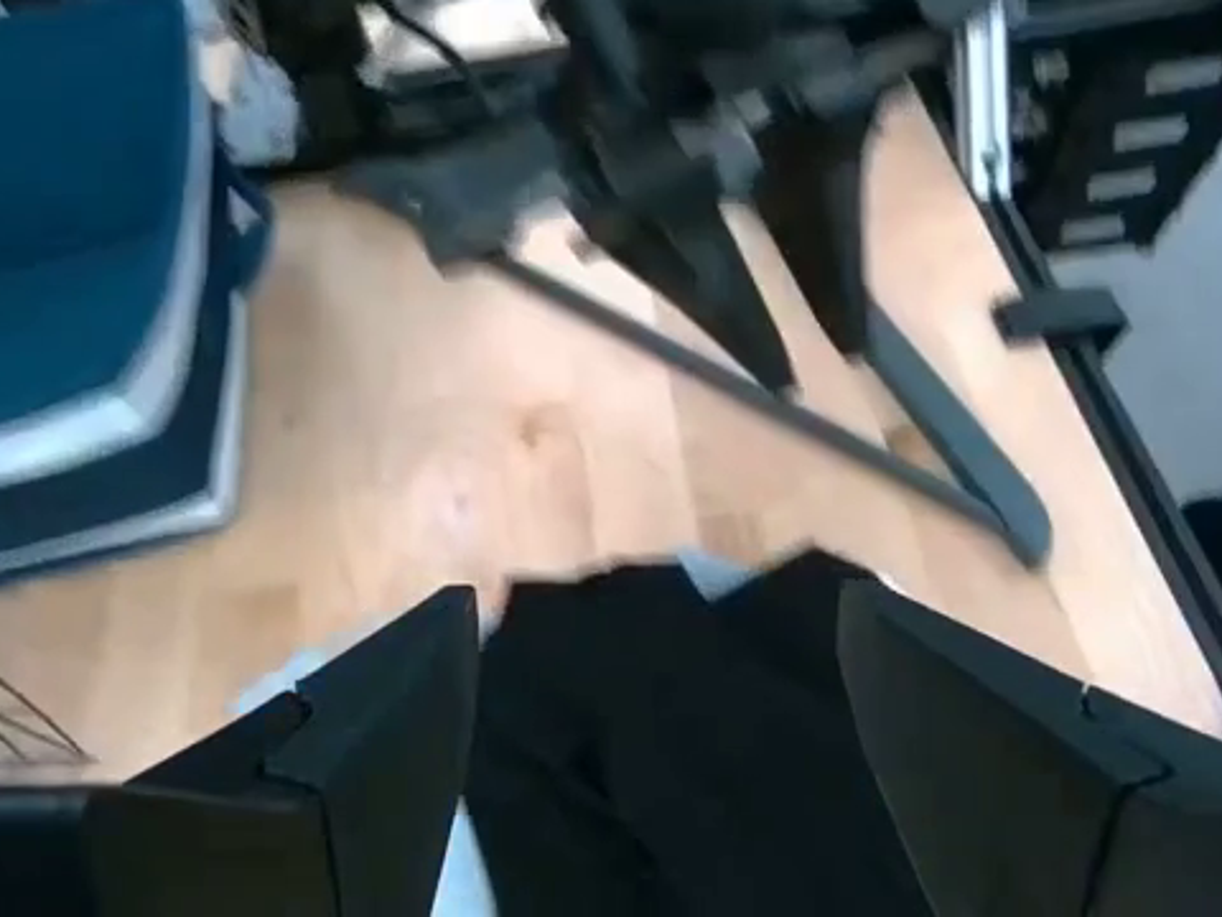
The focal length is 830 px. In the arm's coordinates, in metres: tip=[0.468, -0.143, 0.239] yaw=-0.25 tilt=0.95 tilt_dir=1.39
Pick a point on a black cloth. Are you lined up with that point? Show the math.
Black cloth: at (675, 798)
Spot straight below the gripper: (664, 866)
Error right in the image ≈ 0.005 m
Error up in the image ≈ 0.021 m
Image right, in the arm's axes = (cos(yaw), sin(yaw)) = (cos(-0.25), sin(-0.25)) = (0.969, -0.247)
Image up, in the arm's axes = (-sin(yaw), cos(yaw)) = (0.247, 0.969)
Move = error right * image right + error up * image up = 0.005 * (0.969, -0.247) + 0.021 * (0.247, 0.969) = (0.010, 0.019) m
Goal = tip + move = (0.468, -0.143) + (0.010, 0.019) = (0.478, -0.124) m
Length of the move = sqrt(0.010^2 + 0.019^2) = 0.021 m
Lined up (within 0.02 m)? 0.021 >= 0.02, so no
